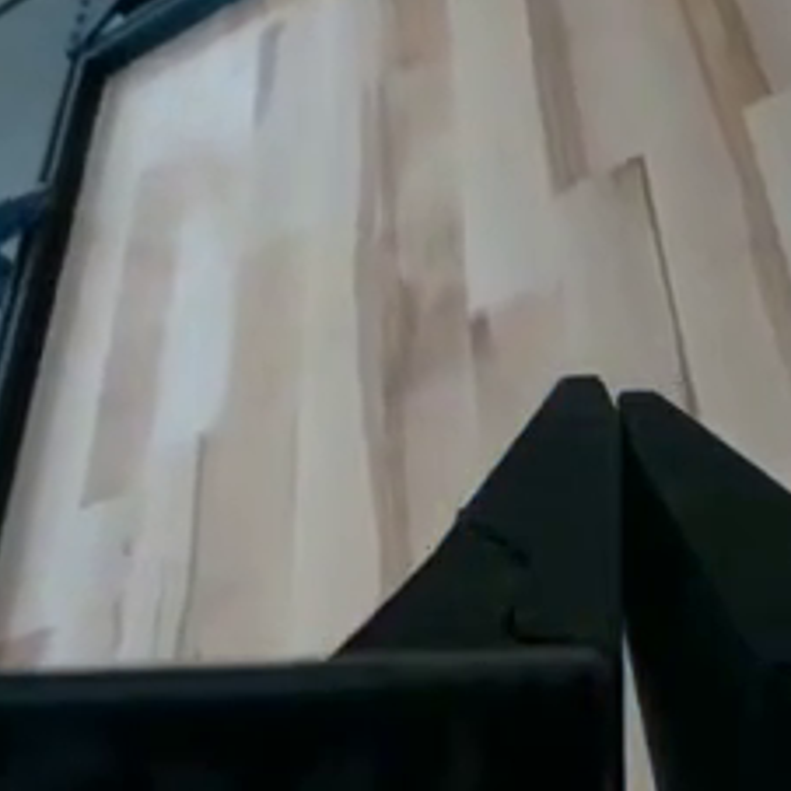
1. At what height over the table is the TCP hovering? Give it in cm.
23.9 cm
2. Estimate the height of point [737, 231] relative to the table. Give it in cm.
0.0 cm
